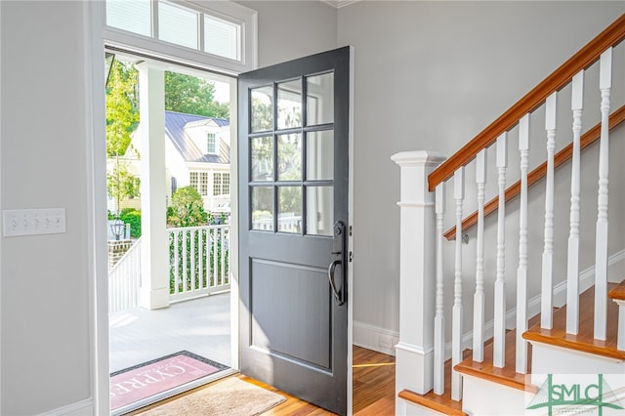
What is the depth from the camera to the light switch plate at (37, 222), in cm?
211.3
